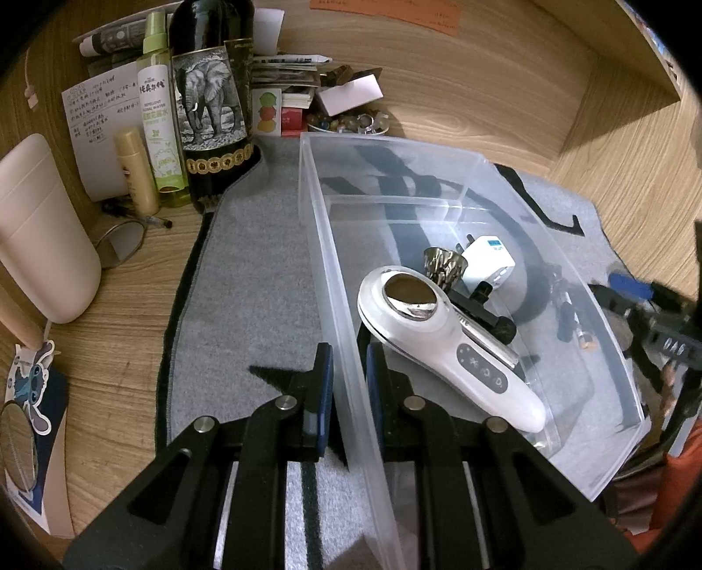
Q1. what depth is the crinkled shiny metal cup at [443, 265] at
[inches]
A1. 7in

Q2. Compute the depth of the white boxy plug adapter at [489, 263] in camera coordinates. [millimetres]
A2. 176mm

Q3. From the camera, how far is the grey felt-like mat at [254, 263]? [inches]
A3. 7in

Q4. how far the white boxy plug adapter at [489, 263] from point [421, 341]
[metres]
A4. 0.09m

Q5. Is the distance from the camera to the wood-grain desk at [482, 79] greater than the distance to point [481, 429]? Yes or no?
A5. Yes

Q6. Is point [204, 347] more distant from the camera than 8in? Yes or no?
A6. No

